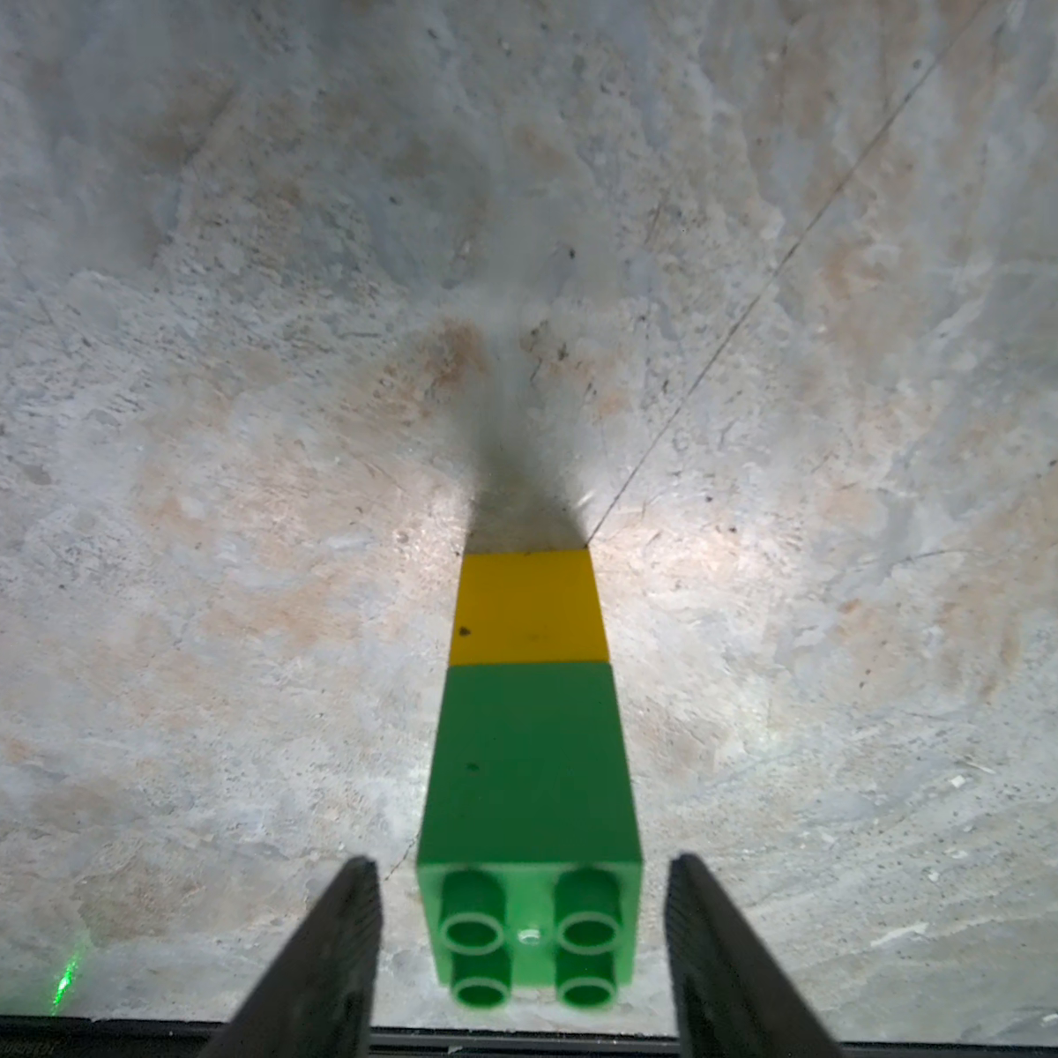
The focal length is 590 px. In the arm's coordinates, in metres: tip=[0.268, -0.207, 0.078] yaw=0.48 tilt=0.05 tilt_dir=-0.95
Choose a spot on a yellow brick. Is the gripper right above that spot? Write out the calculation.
Yellow brick: at (528, 607)
Spot straight below the gripper: (521, 877)
Error right in the image: about 0.002 m
Error up in the image: about 0.016 m
Image right, in the arm's axes = (cos(yaw), sin(yaw)) = (cos(0.48), sin(0.48)) = (0.887, 0.462)
Image up, in the arm's axes = (-sin(yaw), cos(yaw)) = (-0.462, 0.887)
Move = error right * image right + error up * image up = 0.002 * (0.887, 0.462) + 0.016 * (-0.462, 0.887) = (-0.006, 0.015) m
Goal = tip + move = (0.268, -0.207) + (-0.006, 0.015) = (0.262, -0.192) m
Distance to move = sqrt((-0.006)^2 + 0.015^2) = 0.016 m
Lined up (within 0.02 m)? 0.016 < 0.02, so yes
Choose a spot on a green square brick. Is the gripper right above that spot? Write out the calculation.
Green square brick: at (528, 865)
Spot straight below the gripper: (521, 877)
Error right in the image: about 0.001 m
Error up in the image: about 0.014 m
Image right, in the arm's axes = (cos(yaw), sin(yaw)) = (cos(0.48), sin(0.48)) = (0.887, 0.462)
Image up, in the arm's axes = (-sin(yaw), cos(yaw)) = (-0.462, 0.887)
Move = error right * image right + error up * image up = 0.001 * (0.887, 0.462) + 0.014 * (-0.462, 0.887) = (-0.006, 0.013) m
Goal = tip + move = (0.268, -0.207) + (-0.006, 0.013) = (0.262, -0.194) m
Distance to move = sqrt((-0.006)^2 + 0.013^2) = 0.014 m
Lined up (within 0.02 m)? 0.014 < 0.02, so yes
